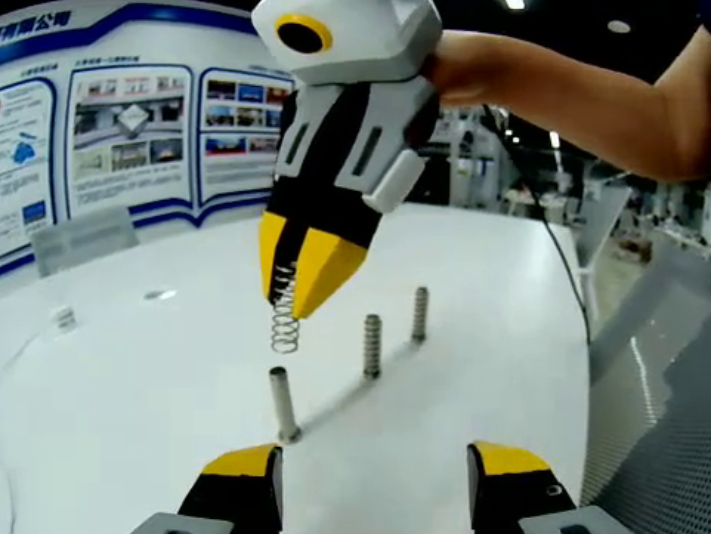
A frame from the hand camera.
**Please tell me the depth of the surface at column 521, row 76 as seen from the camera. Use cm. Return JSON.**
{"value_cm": 15.3}

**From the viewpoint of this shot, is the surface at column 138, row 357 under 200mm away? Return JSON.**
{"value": false}

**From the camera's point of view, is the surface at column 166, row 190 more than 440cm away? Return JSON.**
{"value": false}

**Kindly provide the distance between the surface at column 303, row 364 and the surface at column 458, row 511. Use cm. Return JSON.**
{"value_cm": 19.2}

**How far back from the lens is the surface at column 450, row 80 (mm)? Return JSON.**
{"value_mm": 140}

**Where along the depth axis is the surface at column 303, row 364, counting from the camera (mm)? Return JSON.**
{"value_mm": 283}

